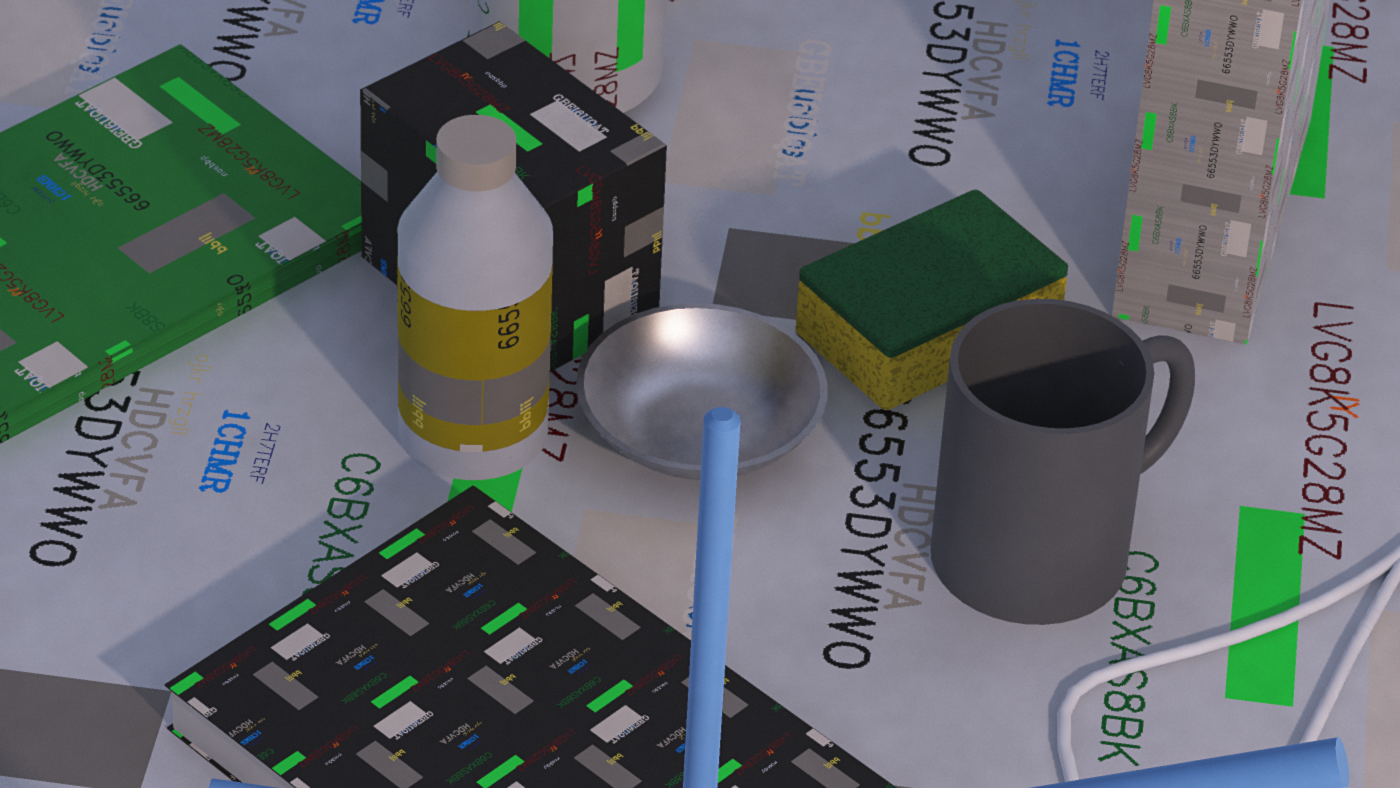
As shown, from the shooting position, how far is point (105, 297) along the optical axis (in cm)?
187.1

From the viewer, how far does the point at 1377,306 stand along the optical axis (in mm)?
1922

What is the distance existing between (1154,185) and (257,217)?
0.369 m

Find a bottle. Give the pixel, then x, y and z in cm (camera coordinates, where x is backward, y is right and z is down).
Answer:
[474,309], at (-176.1, -8.6, -3.2)

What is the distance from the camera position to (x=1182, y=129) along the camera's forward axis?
183.7 centimetres

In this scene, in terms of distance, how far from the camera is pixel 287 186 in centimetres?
192.8

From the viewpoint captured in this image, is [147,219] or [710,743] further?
[147,219]

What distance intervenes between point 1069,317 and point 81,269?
41.0 centimetres

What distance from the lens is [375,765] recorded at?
1.670 metres

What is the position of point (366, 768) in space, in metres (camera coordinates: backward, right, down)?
(-1.669, -0.120, 0.135)

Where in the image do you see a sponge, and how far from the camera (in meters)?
(919, 293), 1.862 meters

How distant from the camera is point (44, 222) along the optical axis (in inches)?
74.97

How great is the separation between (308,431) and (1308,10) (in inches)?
16.94

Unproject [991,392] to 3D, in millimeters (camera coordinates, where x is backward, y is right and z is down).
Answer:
(-1785, 112, -1)

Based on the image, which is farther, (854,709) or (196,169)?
(196,169)

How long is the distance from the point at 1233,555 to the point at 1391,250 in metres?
0.207

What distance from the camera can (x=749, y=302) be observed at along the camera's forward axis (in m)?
1.907

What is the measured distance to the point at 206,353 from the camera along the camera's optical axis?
186.9cm
